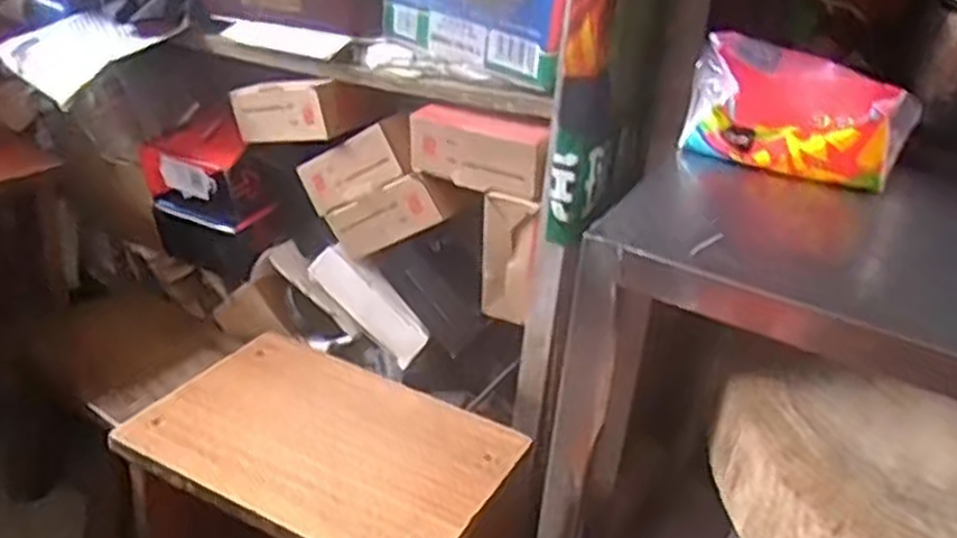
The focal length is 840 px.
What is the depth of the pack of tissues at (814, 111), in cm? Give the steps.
Edge pixels: (692, 85), (905, 144)
Physical span: about 14.2 cm
Span in pixels = sqrt((905 - 692)^2 + (144 - 85)^2) = 221 px
Depth = focal length * physical span / span in pixels = 840 * 14.2 / 221 = 54.0 cm
